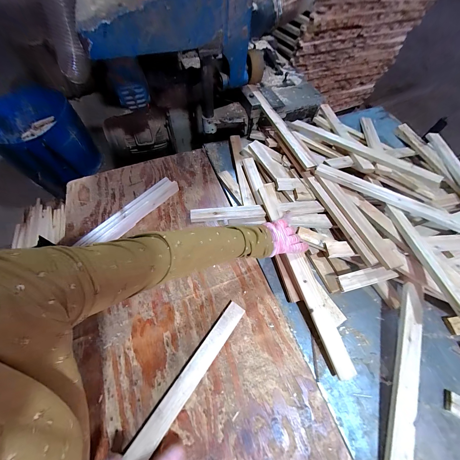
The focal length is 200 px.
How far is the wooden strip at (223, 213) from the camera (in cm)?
58.3
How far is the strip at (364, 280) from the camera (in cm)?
51.5
